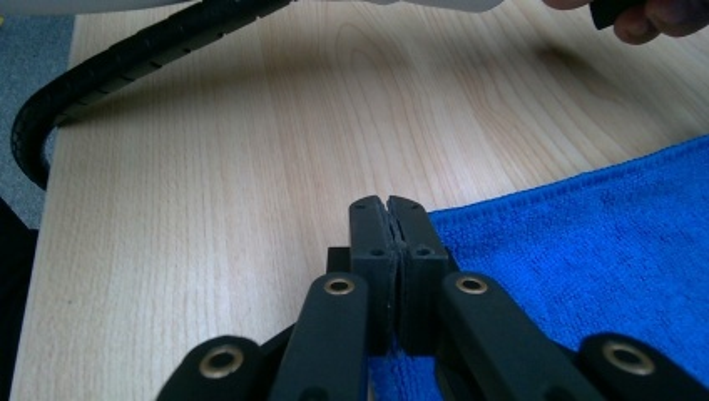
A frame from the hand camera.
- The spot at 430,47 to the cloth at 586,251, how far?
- 12.7 cm
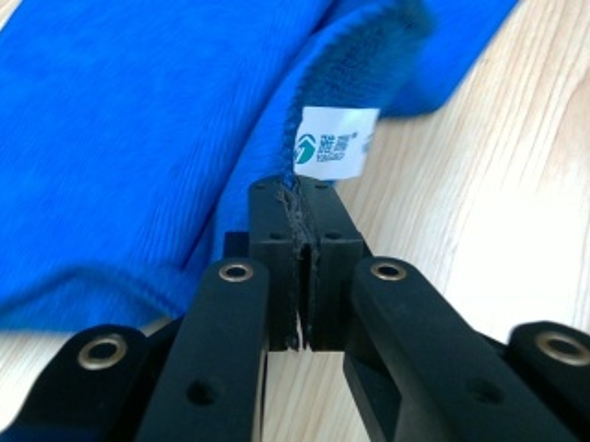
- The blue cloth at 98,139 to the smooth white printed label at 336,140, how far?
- 10.6 cm
